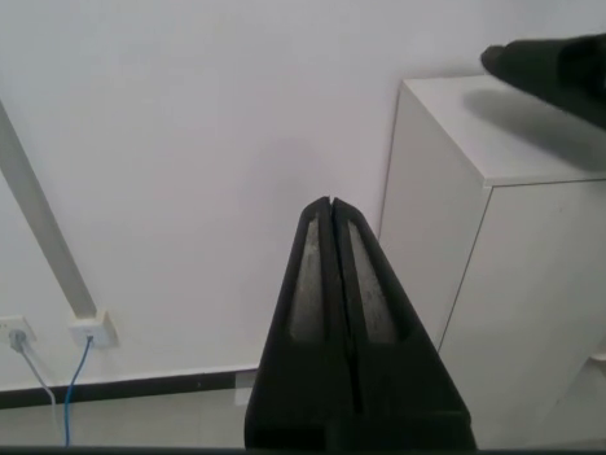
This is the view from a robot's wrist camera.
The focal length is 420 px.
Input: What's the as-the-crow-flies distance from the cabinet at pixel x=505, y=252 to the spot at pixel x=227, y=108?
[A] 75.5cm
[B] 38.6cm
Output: B
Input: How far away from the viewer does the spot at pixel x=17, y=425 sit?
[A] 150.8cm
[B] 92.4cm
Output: B
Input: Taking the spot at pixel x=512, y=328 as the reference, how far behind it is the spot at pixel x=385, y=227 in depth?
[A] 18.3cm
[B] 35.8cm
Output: A
